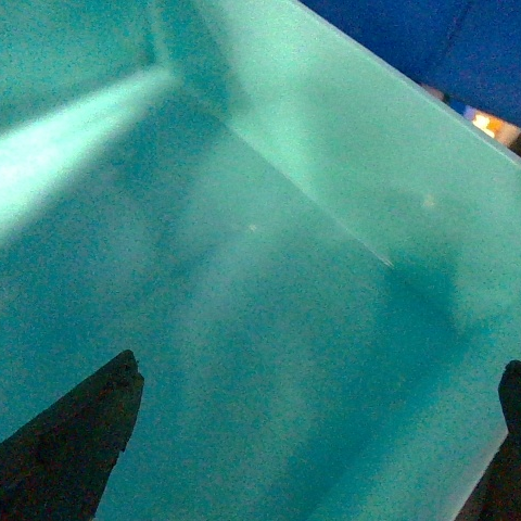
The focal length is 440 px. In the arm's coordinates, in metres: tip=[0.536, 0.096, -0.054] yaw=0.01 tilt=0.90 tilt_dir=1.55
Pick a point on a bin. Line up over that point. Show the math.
Bin: pixel (203, 187)
Spot straight below the gripper: (290, 404)
Gap right in the picture: about -0.053 m
Gap up in the picture: about 0.122 m
Picture right, in the arm's axes = (cos(yaw), sin(yaw)) = (cos(0.01), sin(0.01)) = (1.000, 0.010)
Picture up, in the arm's axes = (-sin(yaw), cos(yaw)) = (-0.010, 1.000)
Move = gap right * picture right + gap up * picture up = -0.053 * (1.000, 0.010) + 0.122 * (-0.010, 1.000) = (-0.054, 0.121) m
Target = tip + move = (0.536, 0.096) + (-0.054, 0.121) = (0.482, 0.217) m
Length of the move = sqrt((-0.054)^2 + 0.121^2) = 0.133 m
Lined up already (within 0.02 m)? 0.133 >= 0.02, so no
